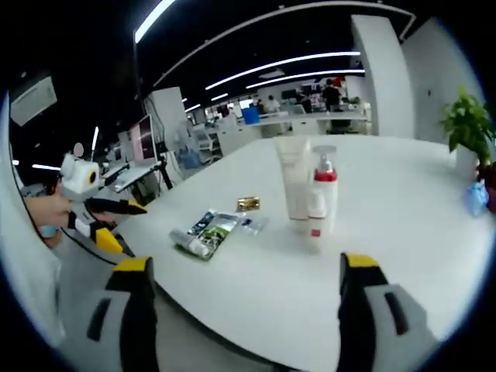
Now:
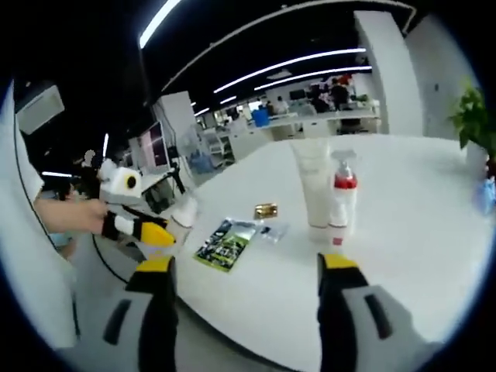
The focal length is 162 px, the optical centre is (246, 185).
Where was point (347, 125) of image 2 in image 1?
[337, 127]
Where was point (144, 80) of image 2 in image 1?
[136, 74]
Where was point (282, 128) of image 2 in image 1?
[271, 126]
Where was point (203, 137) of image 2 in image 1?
[192, 133]
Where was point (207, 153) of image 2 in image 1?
[195, 150]
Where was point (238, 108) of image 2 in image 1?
[228, 105]
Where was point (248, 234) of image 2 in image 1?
[229, 226]
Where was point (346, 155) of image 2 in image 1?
[326, 150]
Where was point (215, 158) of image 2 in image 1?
[203, 154]
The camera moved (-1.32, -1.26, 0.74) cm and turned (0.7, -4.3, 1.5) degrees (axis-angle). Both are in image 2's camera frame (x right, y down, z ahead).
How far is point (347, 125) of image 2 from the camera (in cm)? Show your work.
Same point in image 1: (337, 127)
Lens distortion: too large to triangulate
Depth ≈ 267.9 cm
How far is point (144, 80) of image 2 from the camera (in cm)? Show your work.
Same point in image 1: (136, 74)
Lens distortion: too large to triangulate
Depth ≈ 43.0 cm
